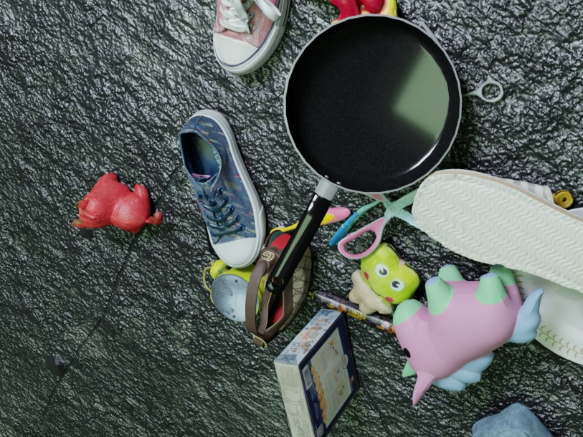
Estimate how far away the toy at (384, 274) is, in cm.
92.0
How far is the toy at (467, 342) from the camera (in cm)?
85.3
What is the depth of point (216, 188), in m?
0.887
